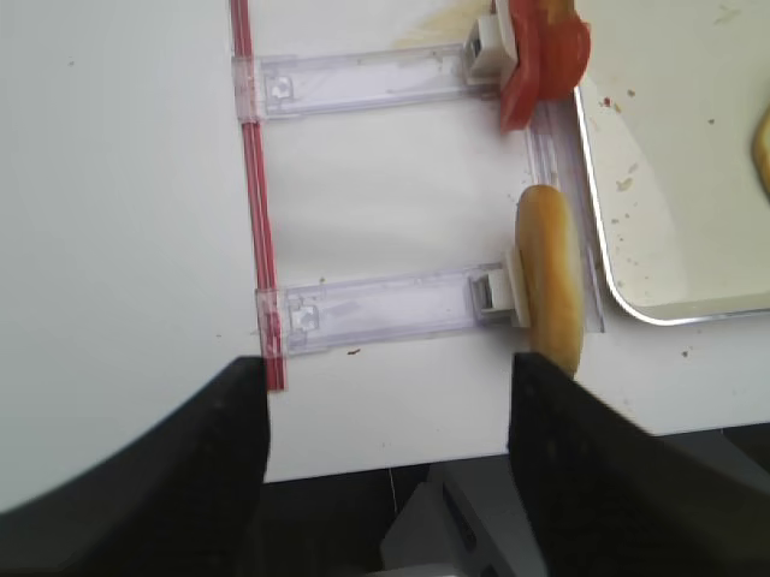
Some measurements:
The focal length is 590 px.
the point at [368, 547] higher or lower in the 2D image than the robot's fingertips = lower
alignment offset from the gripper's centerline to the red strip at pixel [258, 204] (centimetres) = 7.2 left, 2.3 down
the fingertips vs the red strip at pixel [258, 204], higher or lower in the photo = lower
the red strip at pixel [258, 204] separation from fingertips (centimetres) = 23.8
